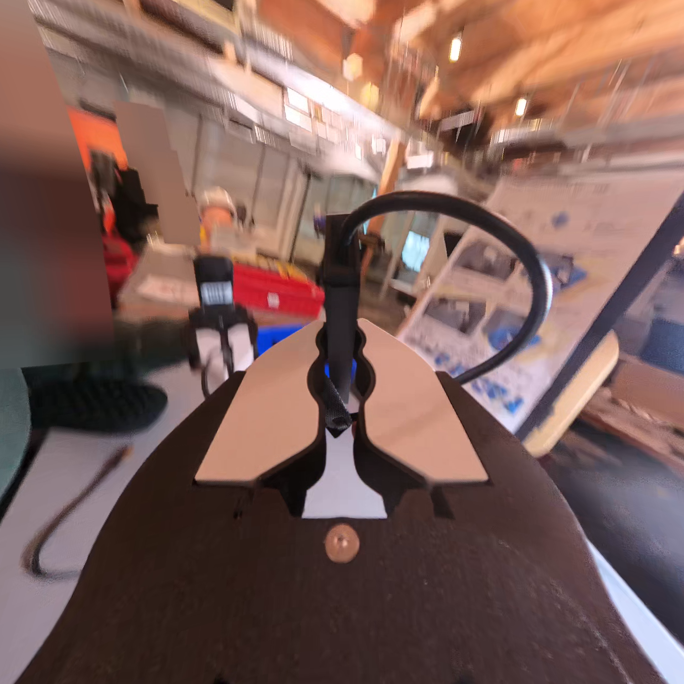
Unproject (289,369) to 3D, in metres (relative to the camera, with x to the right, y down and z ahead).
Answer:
(-0.018, 0.009, 0.096)

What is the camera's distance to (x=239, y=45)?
291.5 centimetres

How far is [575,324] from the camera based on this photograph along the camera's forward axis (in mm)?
431

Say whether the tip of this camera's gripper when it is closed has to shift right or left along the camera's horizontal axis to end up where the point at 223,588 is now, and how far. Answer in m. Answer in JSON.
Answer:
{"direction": "left", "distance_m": 0.018}

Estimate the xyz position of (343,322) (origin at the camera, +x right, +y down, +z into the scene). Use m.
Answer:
(0.001, -0.007, 0.103)

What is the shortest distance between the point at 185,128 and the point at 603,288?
6498 millimetres

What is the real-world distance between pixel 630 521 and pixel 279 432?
99.81 inches

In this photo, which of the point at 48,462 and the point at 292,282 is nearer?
the point at 48,462

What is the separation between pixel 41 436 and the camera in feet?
1.292

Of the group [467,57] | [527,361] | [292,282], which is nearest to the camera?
[527,361]

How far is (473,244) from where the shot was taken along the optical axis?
0.589 m

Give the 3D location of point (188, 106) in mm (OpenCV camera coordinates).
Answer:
(-2487, -3825, 4665)

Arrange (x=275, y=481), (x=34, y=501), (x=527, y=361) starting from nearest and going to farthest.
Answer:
(x=275, y=481), (x=34, y=501), (x=527, y=361)

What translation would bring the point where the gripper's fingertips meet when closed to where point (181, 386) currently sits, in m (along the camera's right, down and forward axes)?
(-0.321, 0.097, 0.430)

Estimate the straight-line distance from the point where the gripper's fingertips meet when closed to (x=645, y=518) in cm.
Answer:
245.1

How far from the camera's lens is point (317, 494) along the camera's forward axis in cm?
44.0

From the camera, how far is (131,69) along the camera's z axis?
4165 millimetres

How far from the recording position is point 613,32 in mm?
2312

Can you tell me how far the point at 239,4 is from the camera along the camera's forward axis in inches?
102.80

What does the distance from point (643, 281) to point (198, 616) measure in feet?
1.869

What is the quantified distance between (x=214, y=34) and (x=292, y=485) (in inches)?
170.29

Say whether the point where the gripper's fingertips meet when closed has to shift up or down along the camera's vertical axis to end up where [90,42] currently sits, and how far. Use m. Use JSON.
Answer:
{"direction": "up", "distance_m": 4.021}

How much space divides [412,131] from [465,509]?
498.3 centimetres

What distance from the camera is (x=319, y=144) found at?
16.247 ft

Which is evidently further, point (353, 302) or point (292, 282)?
point (292, 282)

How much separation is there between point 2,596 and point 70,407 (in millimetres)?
246

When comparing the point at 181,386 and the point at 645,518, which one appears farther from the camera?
the point at 645,518
